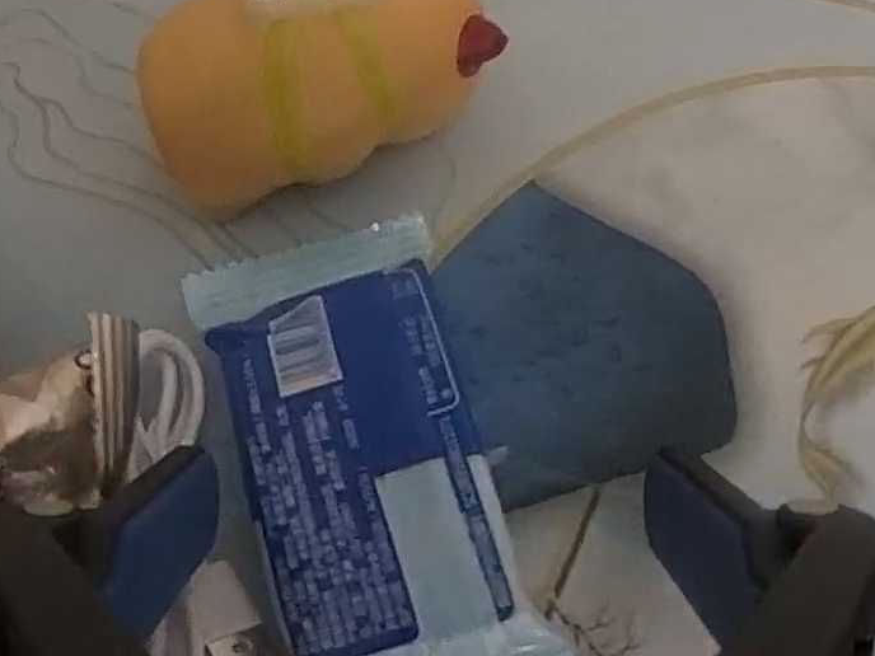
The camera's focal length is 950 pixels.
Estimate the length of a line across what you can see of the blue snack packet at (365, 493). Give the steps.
Actual size: about 4.2 cm
Edges: (255, 521), (485, 463)
Apparent size = sqrt((485 - 255)^2 + (521 - 463)^2) = 237 px
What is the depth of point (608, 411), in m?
0.18
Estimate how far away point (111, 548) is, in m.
0.10
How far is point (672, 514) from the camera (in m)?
0.12
